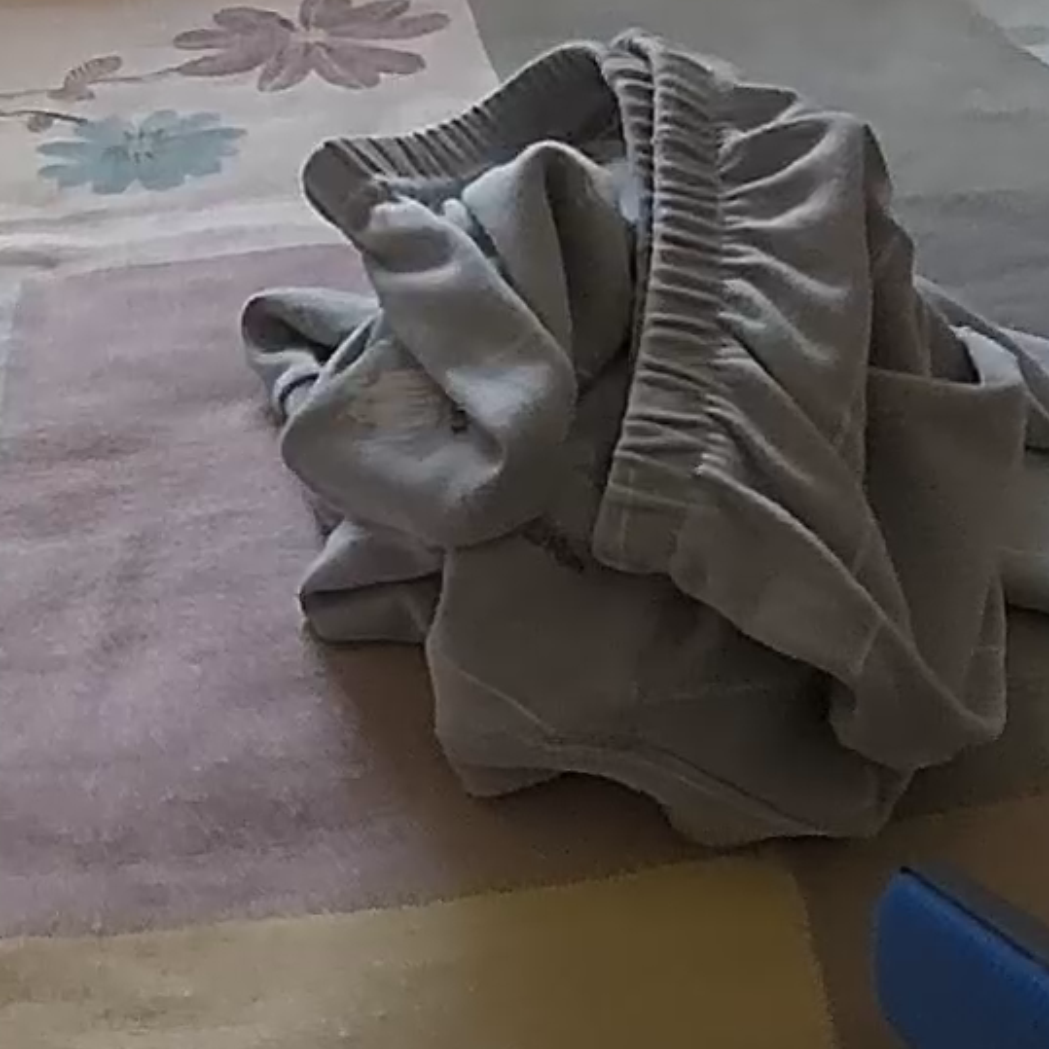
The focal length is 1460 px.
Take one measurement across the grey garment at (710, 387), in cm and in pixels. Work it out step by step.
Real size ~ 12.8 cm
Edge pixels: (431, 673), (889, 204)
Size in pixels = sqrt((889 - 431)**2 + (673 - 204)**2) = 656 px
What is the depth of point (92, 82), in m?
0.541
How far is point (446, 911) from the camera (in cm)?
27.0
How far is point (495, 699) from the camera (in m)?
0.268
